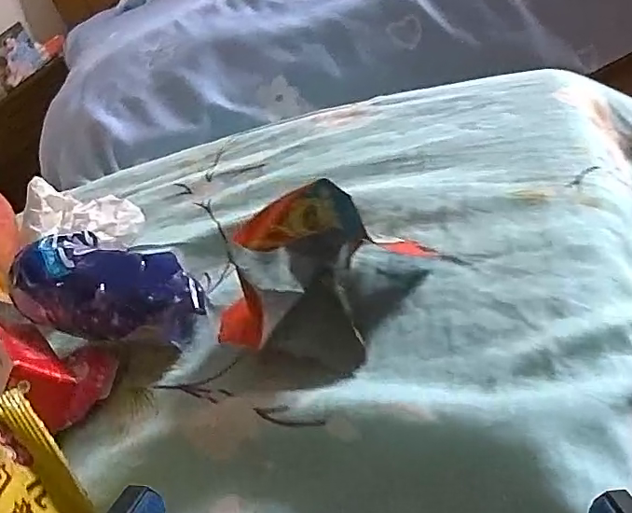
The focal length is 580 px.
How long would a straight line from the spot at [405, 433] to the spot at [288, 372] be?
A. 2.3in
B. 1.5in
A
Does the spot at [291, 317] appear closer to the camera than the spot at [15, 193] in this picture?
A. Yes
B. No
A
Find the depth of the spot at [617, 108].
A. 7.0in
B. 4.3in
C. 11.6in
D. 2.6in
C
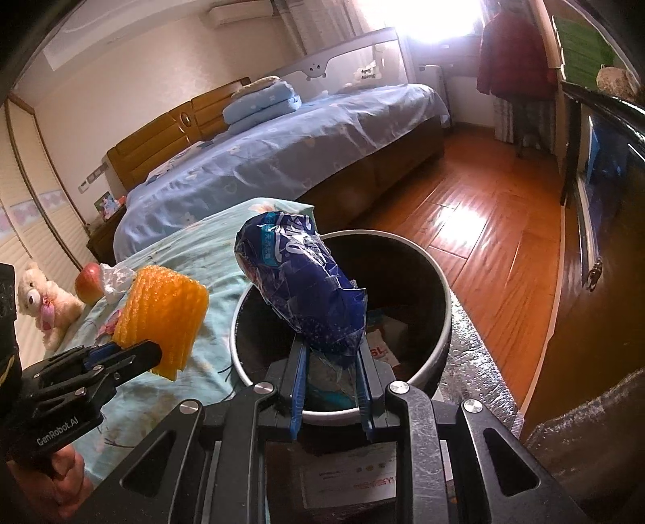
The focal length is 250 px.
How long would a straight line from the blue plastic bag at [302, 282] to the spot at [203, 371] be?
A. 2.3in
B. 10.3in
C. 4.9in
C
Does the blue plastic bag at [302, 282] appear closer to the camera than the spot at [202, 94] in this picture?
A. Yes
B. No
A
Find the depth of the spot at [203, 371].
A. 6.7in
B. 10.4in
A
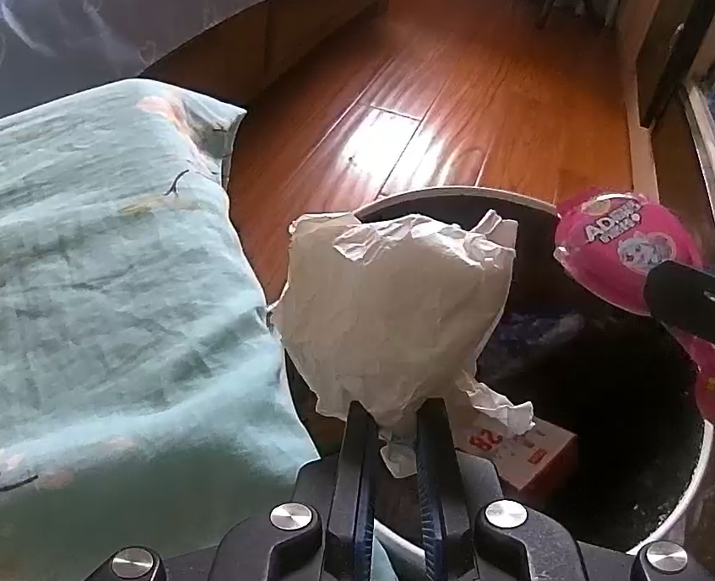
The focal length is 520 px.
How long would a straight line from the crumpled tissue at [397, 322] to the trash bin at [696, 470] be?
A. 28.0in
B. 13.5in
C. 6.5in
C
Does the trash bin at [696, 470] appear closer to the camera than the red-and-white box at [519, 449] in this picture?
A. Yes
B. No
A
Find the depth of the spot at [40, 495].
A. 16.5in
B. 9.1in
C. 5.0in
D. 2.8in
C
